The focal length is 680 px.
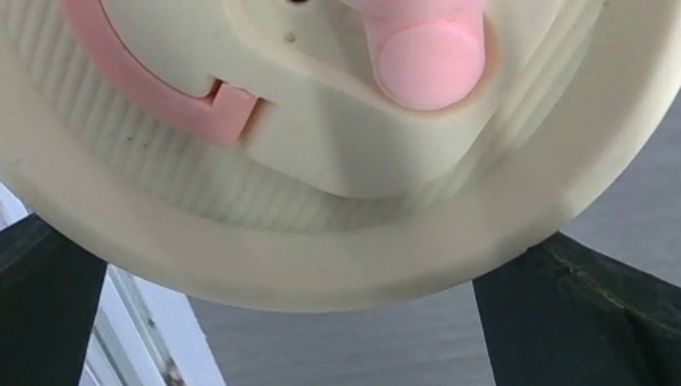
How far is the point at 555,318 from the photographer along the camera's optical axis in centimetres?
10.5

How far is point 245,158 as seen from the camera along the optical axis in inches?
3.78

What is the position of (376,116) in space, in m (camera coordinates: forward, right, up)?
(0.089, 0.005, 0.010)

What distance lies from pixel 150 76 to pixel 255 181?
0.021m

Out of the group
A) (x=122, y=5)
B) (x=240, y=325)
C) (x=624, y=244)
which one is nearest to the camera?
(x=122, y=5)

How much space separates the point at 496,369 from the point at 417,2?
83 millimetres

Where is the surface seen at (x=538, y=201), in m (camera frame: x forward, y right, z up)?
(0.096, 0.027, -0.001)

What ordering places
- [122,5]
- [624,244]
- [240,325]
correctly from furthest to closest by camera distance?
[240,325] → [624,244] → [122,5]

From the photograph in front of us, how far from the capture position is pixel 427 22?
0.079 metres

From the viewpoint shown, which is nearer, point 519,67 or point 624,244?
point 519,67

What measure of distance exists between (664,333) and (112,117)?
73 millimetres

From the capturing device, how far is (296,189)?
98 mm

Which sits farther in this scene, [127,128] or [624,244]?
[624,244]

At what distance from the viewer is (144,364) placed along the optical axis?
0.278m

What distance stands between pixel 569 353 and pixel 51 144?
0.078m

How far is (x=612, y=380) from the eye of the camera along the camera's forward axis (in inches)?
3.44

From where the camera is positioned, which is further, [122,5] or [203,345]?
[203,345]

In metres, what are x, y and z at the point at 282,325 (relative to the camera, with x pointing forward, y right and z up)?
(0.244, -0.021, -0.046)

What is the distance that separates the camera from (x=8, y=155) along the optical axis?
3.52 inches

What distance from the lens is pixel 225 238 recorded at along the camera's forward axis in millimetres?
100

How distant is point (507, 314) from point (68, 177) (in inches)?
3.08

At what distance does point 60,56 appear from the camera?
0.089m

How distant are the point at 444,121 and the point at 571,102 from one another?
0.060ft
